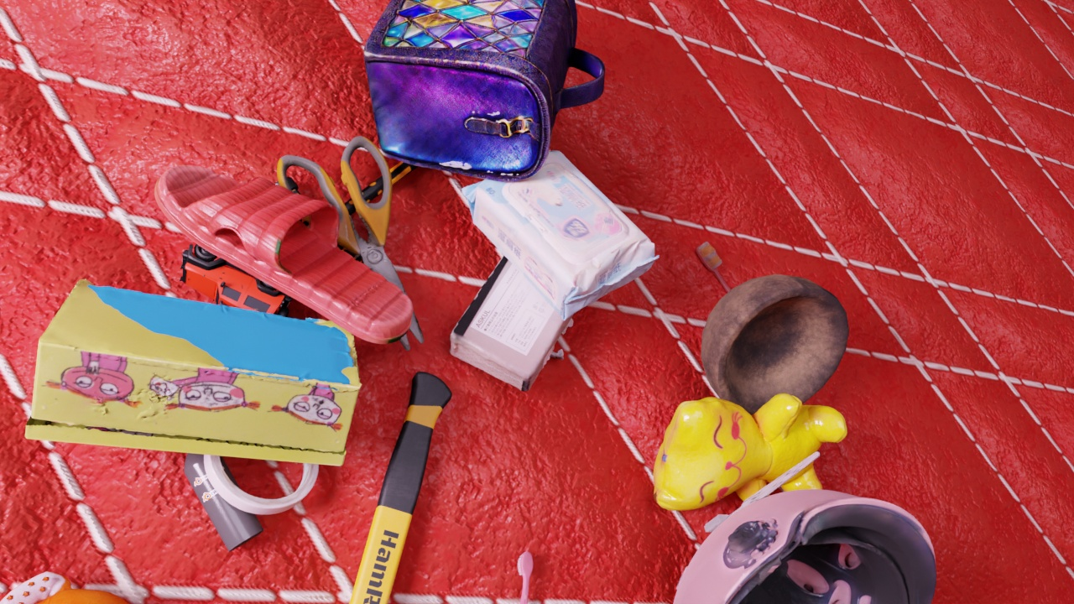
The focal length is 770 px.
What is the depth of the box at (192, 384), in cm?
60.3
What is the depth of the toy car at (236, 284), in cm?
67.6
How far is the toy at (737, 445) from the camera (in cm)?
79.0
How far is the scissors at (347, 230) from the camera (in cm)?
73.9
